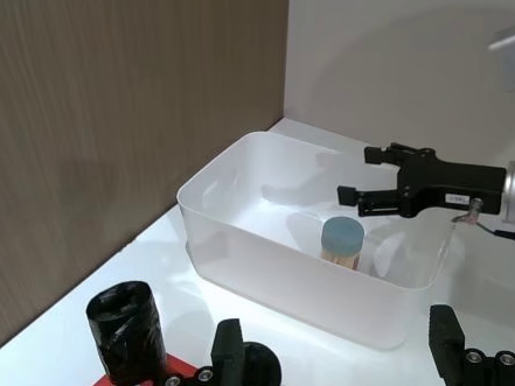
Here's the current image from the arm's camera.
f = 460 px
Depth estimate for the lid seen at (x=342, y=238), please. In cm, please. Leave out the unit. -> 53.5
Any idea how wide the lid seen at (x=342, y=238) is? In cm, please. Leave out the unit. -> 5.0
